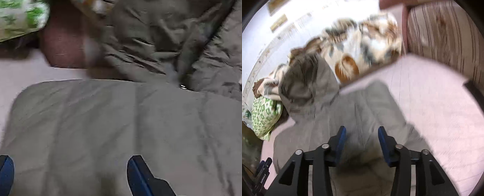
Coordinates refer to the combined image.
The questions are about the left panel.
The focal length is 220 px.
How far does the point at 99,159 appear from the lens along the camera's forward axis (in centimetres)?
16.7

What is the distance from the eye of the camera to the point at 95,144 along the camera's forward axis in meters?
0.177

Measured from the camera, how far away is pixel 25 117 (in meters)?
0.201

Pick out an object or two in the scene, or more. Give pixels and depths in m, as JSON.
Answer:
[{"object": "grey-brown padded jacket", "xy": [143, 135], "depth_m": 0.187}]

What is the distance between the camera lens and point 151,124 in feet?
0.652

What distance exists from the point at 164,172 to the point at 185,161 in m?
0.024

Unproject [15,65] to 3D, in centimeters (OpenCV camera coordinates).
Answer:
(-21.8, -7.1, 41.3)

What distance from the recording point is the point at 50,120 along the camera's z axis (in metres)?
0.196

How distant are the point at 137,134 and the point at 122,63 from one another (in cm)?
17.2

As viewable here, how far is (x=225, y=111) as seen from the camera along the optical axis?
232 mm

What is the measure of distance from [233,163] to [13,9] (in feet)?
1.214

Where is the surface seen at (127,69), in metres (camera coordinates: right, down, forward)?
(0.010, -0.043, 0.331)

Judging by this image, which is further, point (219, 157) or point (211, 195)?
point (219, 157)

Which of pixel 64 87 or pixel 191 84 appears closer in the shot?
pixel 64 87

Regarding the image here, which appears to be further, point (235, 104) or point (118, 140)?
point (235, 104)

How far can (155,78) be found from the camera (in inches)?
13.13

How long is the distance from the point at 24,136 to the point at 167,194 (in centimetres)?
14.4

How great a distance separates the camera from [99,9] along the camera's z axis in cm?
37.7
